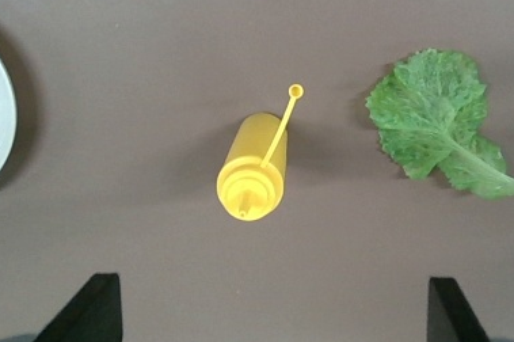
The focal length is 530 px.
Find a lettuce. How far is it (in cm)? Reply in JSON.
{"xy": [436, 121], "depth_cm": 48.7}
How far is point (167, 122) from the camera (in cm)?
50.3
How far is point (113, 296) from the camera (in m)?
0.146
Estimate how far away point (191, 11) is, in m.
0.482
